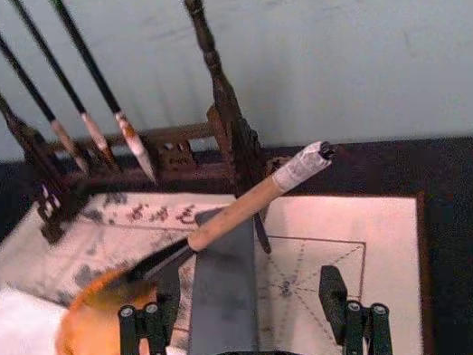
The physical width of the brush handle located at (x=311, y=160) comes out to 0.5 inches.
